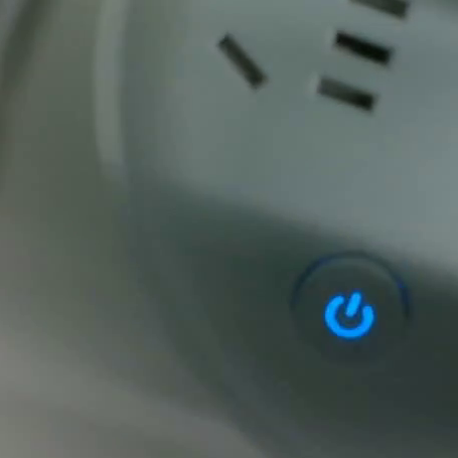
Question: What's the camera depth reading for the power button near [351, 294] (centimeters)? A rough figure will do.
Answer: ~12 centimeters

